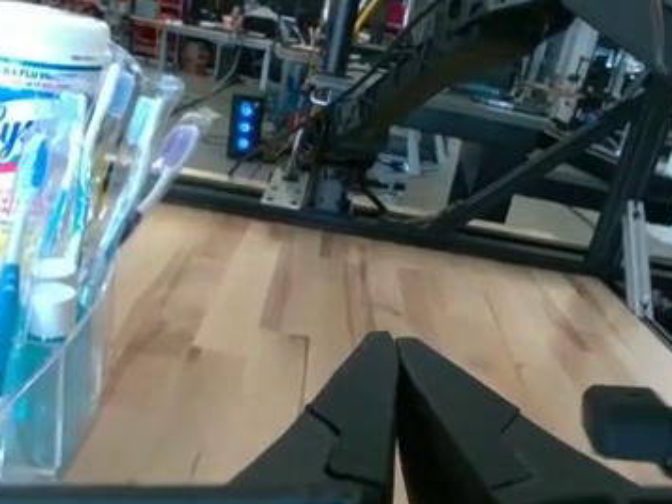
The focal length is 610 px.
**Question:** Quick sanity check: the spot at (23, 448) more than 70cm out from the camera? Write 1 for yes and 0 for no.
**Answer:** 0

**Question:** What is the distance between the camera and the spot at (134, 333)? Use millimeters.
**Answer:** It's about 423mm away.

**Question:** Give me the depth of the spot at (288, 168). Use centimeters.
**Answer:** Looks like 73.1cm.

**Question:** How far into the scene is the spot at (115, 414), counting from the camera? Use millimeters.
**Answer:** Close to 347mm.

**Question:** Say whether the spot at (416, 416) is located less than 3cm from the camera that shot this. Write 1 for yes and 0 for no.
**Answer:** 0

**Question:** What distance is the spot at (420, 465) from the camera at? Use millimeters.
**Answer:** About 84mm.

